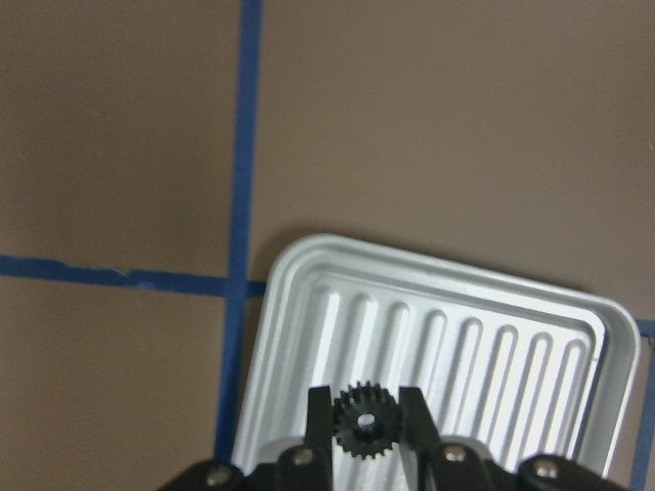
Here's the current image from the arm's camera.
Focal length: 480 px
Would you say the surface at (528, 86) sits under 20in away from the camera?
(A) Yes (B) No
A
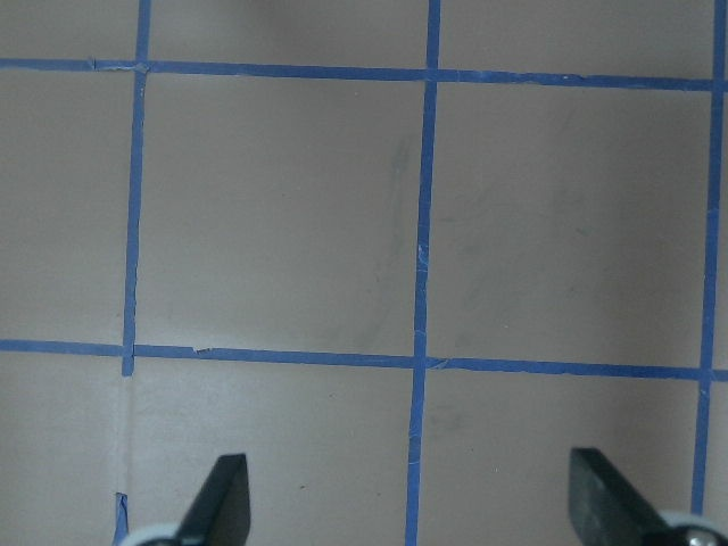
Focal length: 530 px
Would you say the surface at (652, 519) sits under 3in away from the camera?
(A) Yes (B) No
B
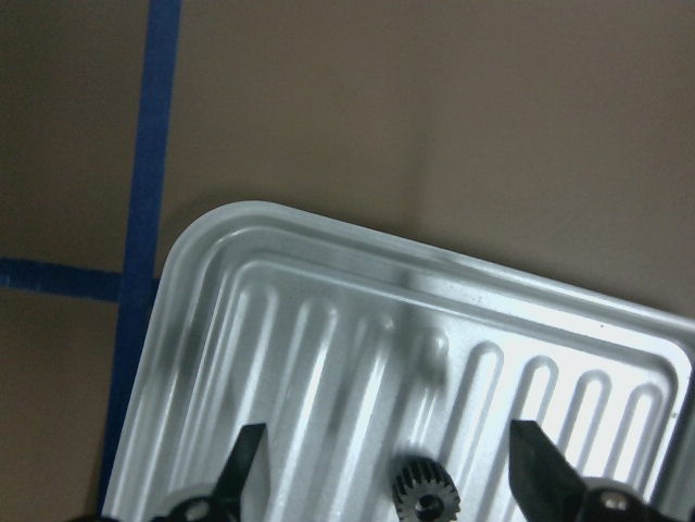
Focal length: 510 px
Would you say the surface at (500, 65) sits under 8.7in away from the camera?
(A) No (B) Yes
B
